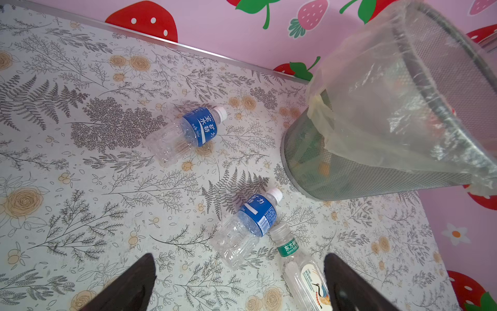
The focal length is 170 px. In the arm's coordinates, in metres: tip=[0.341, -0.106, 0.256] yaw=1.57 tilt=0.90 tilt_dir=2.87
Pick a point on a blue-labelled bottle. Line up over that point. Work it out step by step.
Blue-labelled bottle: at (171, 137)
Going straight down, the gripper lands at: (194, 248)
Gap right in the picture: about -0.063 m
Gap up in the picture: about 0.189 m
Picture right, in the arm's axes = (cos(yaw), sin(yaw)) = (cos(1.57), sin(1.57)) = (0.001, 1.000)
Picture up, in the arm's axes = (-sin(yaw), cos(yaw)) = (-1.000, 0.001)
Move = gap right * picture right + gap up * picture up = -0.063 * (0.001, 1.000) + 0.189 * (-1.000, 0.001) = (-0.189, -0.063) m
New position = tip + move = (0.341, -0.106) + (-0.189, -0.063) = (0.152, -0.169) m
Length of the move = sqrt((-0.189)^2 + (-0.063)^2) = 0.199 m
Already lined up (within 0.02 m)? 0.199 >= 0.02, so no
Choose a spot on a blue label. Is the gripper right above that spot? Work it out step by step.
Blue label: at (199, 118)
Going straight down, the gripper lands at: (194, 248)
Gap right in the picture: about -0.017 m (as if seen from straight overhead; perspective puts the point's pixel right of the landing spot)
Gap up in the picture: about 0.207 m
Picture right, in the arm's axes = (cos(yaw), sin(yaw)) = (cos(1.57), sin(1.57)) = (0.001, 1.000)
Picture up, in the arm's axes = (-sin(yaw), cos(yaw)) = (-1.000, 0.001)
Move = gap right * picture right + gap up * picture up = -0.017 * (0.001, 1.000) + 0.207 * (-1.000, 0.001) = (-0.207, -0.017) m
New position = tip + move = (0.341, -0.106) + (-0.207, -0.017) = (0.134, -0.123) m
Length of the move = sqrt((-0.207)^2 + (-0.017)^2) = 0.208 m
Lined up (within 0.02 m)? 0.208 >= 0.02, so no
